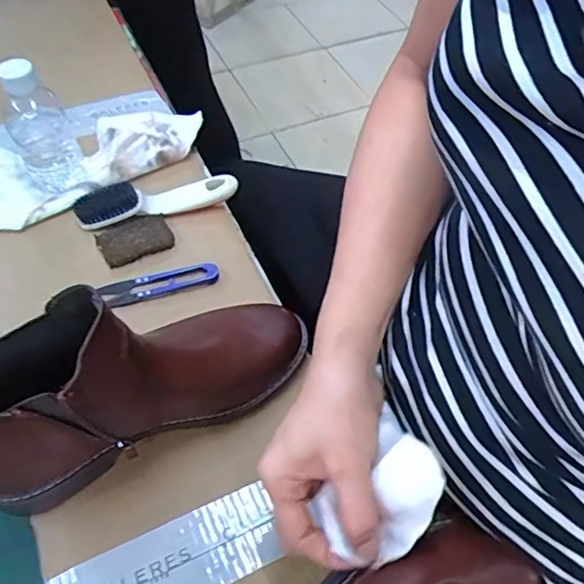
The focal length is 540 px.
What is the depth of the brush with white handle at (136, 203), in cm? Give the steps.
Endpoints: (74, 213), (238, 181)
True size ≈ 17.3 cm
Size in the image = sqrt((238 - 74)^2 + (213 - 181)^2) = 167 px
Depth = focal length * true size / size in the image = 540 * 17.3 / 167 = 55.9 cm
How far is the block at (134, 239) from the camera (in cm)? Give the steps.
Endpoints: (99, 252), (169, 226)
True size ≈ 7.3 cm
Size in the image = sqrt((169 - 99)^2 + (252 - 226)^2) = 75 px
Depth = focal length * true size / size in the image = 540 * 7.3 / 75 = 52.6 cm
